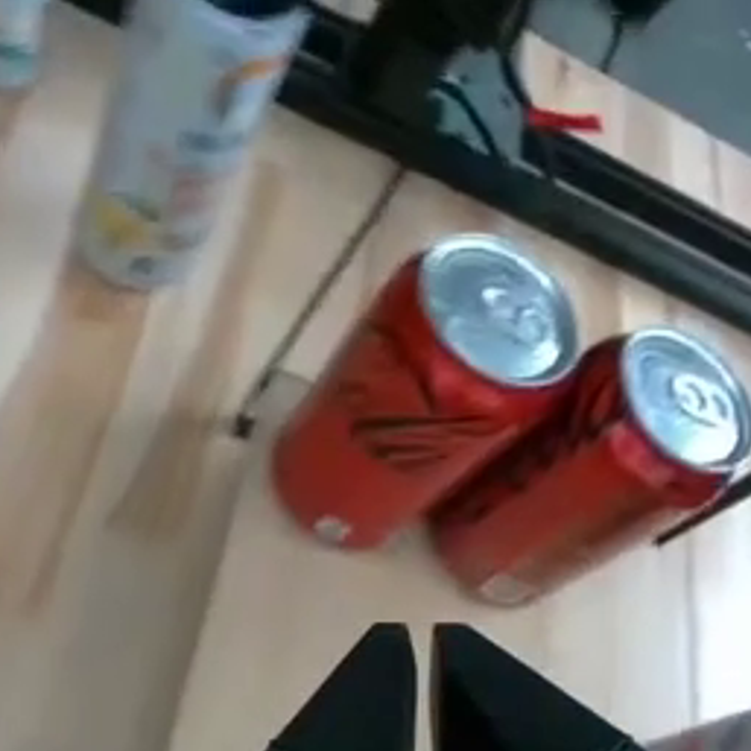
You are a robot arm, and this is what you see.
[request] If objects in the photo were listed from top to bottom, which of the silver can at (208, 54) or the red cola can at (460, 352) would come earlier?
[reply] the silver can
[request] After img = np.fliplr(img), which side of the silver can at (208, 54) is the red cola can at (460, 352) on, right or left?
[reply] left
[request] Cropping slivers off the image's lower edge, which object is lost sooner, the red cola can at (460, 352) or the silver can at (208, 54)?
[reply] the red cola can
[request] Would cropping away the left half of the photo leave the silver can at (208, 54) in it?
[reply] no
